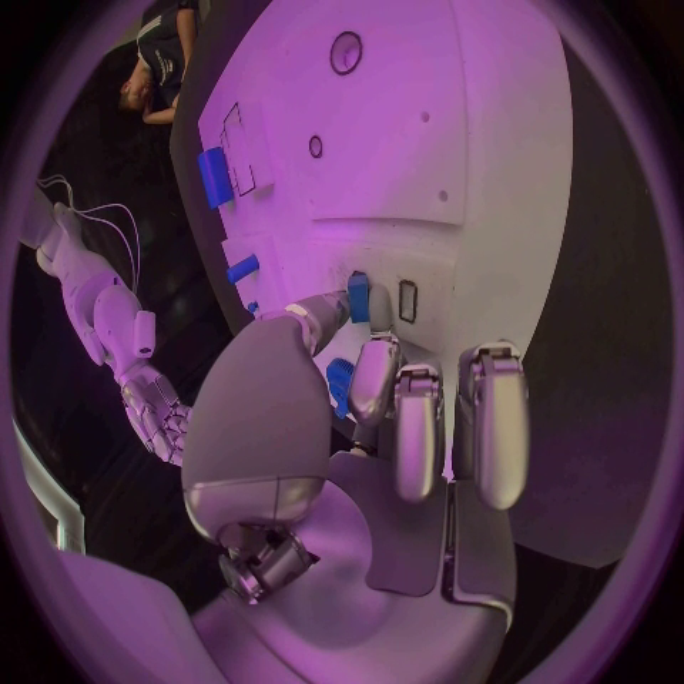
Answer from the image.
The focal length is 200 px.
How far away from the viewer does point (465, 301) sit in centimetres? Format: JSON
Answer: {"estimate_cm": 9.8}
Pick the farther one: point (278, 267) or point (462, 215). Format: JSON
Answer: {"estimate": "point (278, 267)"}
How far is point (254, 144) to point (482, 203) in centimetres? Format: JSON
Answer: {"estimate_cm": 17.6}
